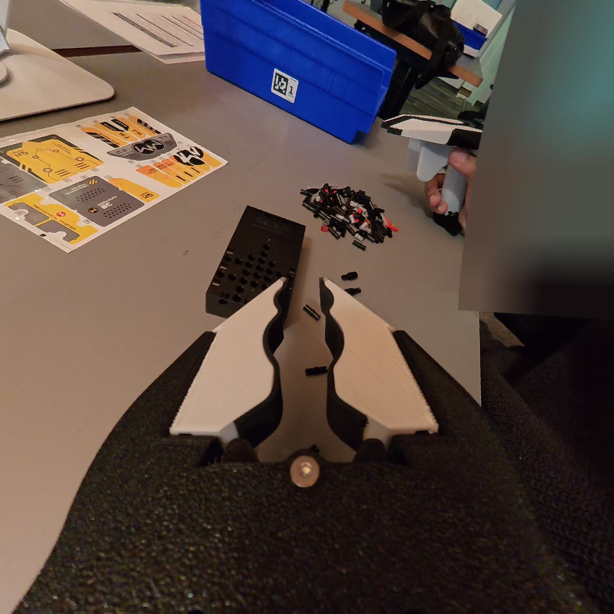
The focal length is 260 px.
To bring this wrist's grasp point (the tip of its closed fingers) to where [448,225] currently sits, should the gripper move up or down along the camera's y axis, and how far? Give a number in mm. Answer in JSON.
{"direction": "up", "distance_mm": 104}

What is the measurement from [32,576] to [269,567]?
139 mm

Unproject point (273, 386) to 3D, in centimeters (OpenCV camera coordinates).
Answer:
(-1.0, 2.3, 7.4)

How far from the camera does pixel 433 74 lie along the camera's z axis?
123.1cm

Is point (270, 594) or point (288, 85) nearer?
point (270, 594)

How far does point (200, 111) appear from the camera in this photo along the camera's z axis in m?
0.344

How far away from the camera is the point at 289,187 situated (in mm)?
313

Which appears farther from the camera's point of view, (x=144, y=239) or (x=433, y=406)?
(x=144, y=239)

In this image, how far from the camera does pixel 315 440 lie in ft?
0.539

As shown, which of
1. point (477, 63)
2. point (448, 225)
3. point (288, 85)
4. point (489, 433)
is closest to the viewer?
point (489, 433)

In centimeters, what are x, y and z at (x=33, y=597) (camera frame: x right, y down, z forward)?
(-4.3, 4.5, 4.0)

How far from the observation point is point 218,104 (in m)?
0.373

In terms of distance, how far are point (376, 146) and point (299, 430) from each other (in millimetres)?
502

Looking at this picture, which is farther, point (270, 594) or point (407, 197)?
point (407, 197)

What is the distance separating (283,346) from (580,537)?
0.662ft

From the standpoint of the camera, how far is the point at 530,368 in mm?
292

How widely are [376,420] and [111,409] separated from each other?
14.8cm

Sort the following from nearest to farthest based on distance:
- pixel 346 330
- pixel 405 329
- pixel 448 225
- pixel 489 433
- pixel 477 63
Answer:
pixel 489 433 < pixel 346 330 < pixel 405 329 < pixel 448 225 < pixel 477 63

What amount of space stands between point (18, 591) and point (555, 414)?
33.5 centimetres

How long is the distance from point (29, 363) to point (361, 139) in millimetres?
532

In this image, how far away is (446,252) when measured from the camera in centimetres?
34.5

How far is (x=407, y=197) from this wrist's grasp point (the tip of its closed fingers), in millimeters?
332

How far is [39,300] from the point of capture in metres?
0.159

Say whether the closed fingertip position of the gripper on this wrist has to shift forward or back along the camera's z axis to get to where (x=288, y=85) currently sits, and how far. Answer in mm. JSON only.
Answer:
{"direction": "forward", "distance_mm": 247}

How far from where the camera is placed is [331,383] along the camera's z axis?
0.077 meters

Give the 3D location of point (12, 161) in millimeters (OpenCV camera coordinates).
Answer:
(-237, -117, 208)

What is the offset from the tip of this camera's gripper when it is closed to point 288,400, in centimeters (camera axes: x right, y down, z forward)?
(-1.3, 7.7, 2.0)
